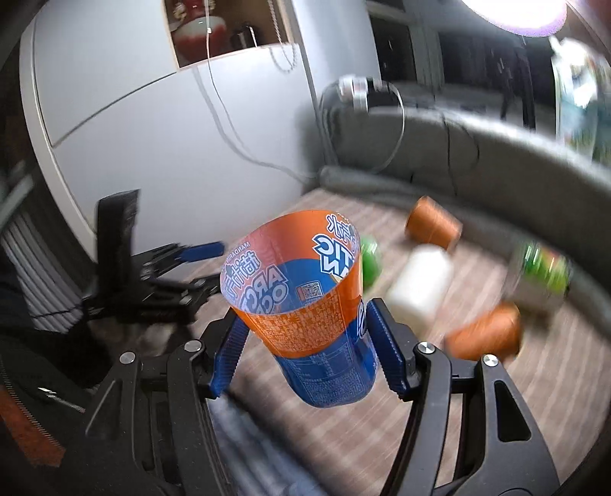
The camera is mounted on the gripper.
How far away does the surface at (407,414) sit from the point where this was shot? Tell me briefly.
The surface at (407,414) has a depth from the camera of 7.0 inches.
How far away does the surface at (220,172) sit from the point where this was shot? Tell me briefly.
The surface at (220,172) has a depth from the camera of 19.0 inches.
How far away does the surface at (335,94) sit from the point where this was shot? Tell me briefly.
The surface at (335,94) has a depth from the camera of 22.1 inches.
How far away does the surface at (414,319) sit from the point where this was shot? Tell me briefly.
The surface at (414,319) has a depth from the camera of 9.1 inches.
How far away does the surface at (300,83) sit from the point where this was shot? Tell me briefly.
The surface at (300,83) has a depth from the camera of 19.8 inches.
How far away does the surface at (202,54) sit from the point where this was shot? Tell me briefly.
The surface at (202,54) has a depth from the camera of 13.1 inches.
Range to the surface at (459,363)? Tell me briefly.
The z-distance from the camera to the surface at (459,363) is 2.6 inches.
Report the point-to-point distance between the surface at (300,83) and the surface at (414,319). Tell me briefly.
As the crow flies, the surface at (300,83) to the surface at (414,319) is 22.6 inches.
